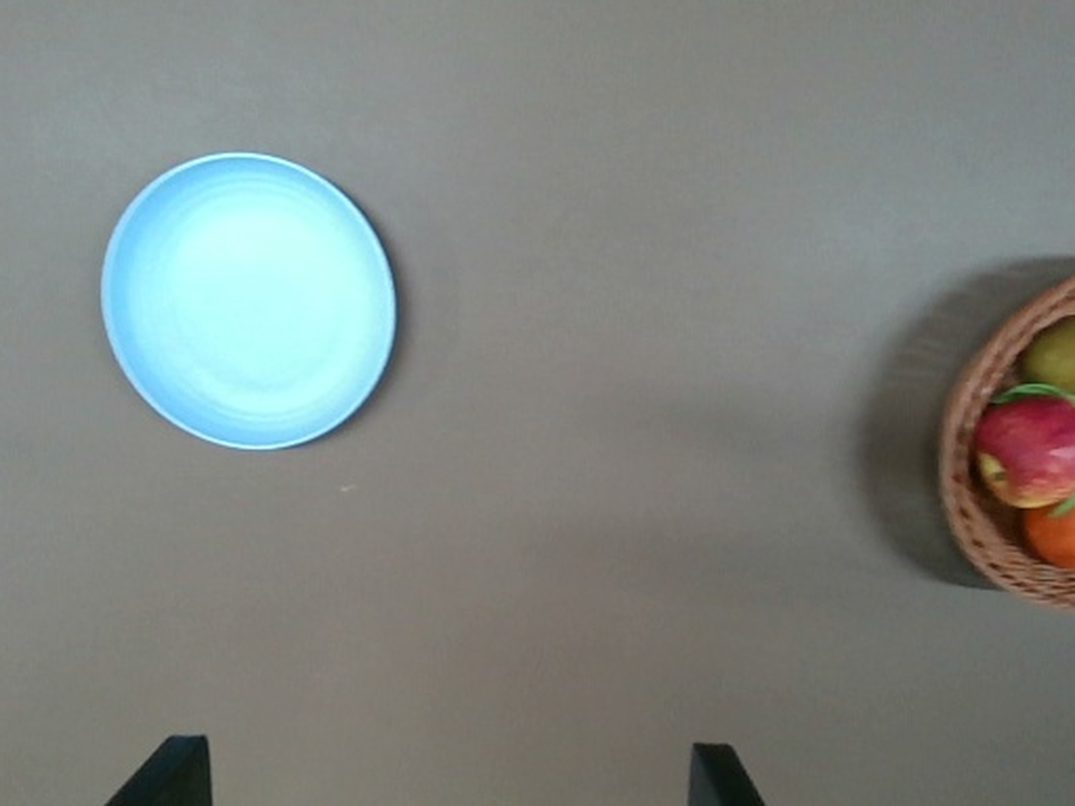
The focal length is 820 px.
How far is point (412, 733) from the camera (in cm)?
66.4
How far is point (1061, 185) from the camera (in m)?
0.56
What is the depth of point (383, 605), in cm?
63.7
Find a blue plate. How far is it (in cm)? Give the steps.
Pixel: (250, 305)
Endpoints: (248, 154), (248, 448)
Size in pixels = 448 - 154 = 294 px
Physical size: about 19.9 cm
Distance = focal length * physical size / size in pixels = 820 * 19.9 / 294 = 55.5 cm
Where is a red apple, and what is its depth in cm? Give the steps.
Pixel: (1038, 452)
Endpoints: (1033, 397), (1041, 503)
Size in pixels = sqrt((1041 - 1033)^2 + (503 - 397)^2) = 106 px
Physical size: about 6.9 cm
Distance = focal length * physical size / size in pixels = 820 * 6.9 / 106 = 53.4 cm
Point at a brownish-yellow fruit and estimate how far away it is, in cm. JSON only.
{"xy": [1063, 357], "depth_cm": 53.5}
